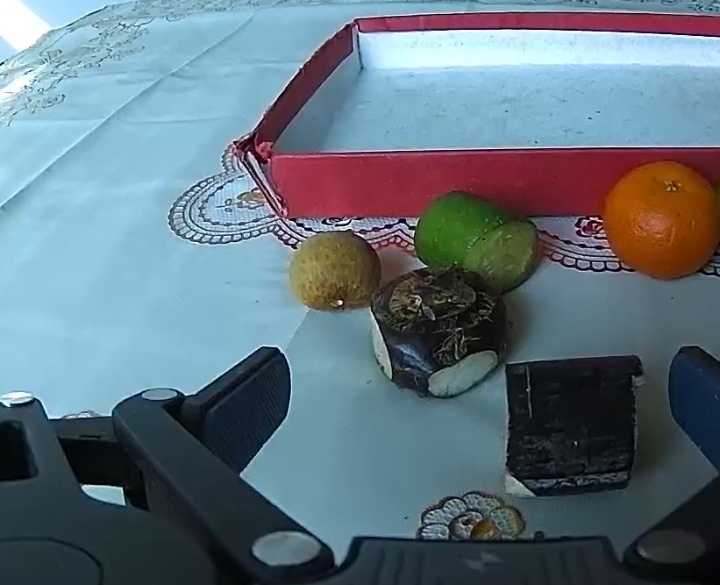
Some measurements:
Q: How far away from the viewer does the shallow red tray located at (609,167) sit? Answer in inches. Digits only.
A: 8.9
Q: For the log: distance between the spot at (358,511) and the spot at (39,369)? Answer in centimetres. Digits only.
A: 13.0
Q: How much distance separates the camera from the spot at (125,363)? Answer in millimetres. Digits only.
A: 216
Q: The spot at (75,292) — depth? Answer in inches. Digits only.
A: 9.9
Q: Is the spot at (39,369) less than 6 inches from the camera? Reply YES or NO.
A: NO
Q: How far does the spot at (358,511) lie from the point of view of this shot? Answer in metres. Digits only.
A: 0.160
